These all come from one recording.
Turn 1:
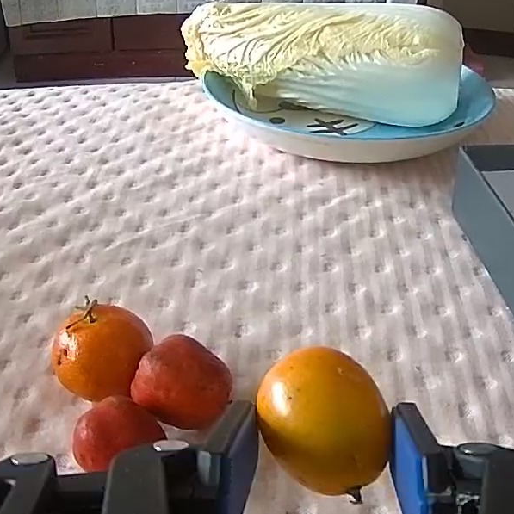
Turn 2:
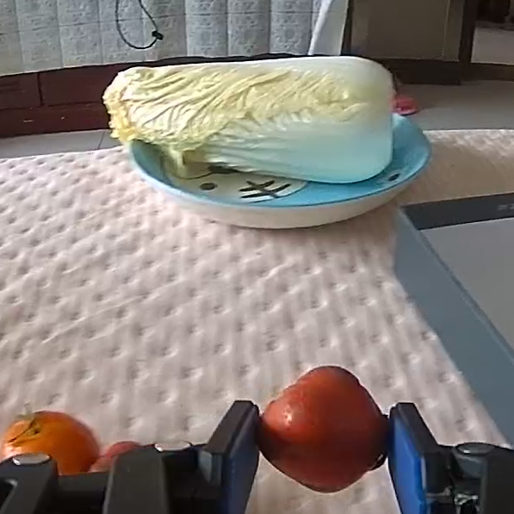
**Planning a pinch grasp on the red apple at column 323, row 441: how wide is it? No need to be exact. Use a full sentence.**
The width across the red apple at column 323, row 441 works out to 27 millimeters.

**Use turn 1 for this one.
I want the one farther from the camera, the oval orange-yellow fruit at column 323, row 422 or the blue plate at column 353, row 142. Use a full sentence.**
Comparing the oval orange-yellow fruit at column 323, row 422 with the blue plate at column 353, row 142, the object at greater depth is the blue plate.

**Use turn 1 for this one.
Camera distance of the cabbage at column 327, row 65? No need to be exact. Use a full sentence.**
The depth of the cabbage at column 327, row 65 is 404 millimeters.

